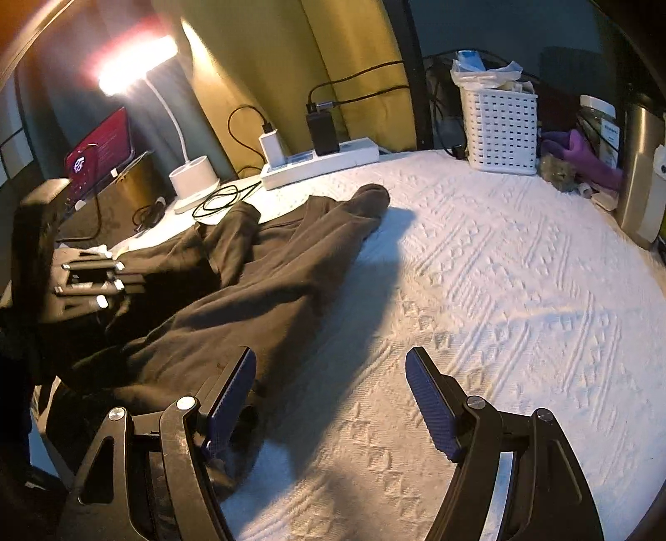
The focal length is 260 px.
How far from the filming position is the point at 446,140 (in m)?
0.336

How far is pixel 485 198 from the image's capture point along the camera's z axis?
23.0 centimetres

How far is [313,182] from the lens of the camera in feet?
1.155

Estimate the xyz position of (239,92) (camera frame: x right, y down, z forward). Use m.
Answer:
(-0.145, -0.306, 0.303)

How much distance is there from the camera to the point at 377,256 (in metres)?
0.207

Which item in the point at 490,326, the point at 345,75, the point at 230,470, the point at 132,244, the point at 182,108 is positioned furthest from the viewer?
the point at 132,244

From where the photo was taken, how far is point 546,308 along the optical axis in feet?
0.420

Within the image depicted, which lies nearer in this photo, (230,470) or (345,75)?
(230,470)

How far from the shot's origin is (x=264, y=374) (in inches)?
4.85

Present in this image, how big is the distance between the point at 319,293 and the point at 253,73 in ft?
1.249

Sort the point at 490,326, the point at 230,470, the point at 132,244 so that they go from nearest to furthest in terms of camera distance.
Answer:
1. the point at 230,470
2. the point at 490,326
3. the point at 132,244

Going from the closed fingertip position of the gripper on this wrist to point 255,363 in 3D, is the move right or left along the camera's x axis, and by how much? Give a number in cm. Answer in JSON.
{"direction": "left", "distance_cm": 3.3}

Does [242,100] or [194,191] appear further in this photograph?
[194,191]

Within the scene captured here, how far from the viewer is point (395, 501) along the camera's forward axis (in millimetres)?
86

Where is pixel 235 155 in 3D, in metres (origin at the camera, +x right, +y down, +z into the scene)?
(-0.187, -0.253, 0.432)

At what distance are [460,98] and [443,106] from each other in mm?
32

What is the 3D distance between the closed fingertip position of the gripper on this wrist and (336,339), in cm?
3.3

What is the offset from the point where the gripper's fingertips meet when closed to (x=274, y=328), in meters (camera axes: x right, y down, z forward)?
(-0.032, -0.012, 0.007)

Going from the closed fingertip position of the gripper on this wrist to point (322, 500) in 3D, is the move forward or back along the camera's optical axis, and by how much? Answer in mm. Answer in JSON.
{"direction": "back", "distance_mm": 35}

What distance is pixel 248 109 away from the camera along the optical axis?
333 millimetres

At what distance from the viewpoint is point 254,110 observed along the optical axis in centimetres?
33.3

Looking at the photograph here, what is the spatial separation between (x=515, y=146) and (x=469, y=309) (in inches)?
9.93

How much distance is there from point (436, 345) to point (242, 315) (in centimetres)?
12.0

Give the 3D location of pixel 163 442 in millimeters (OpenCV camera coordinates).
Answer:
(-46, 43, 49)

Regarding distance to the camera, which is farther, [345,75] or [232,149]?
[232,149]

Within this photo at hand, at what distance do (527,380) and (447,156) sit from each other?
0.339 meters

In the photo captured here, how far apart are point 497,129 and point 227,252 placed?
34.4 centimetres
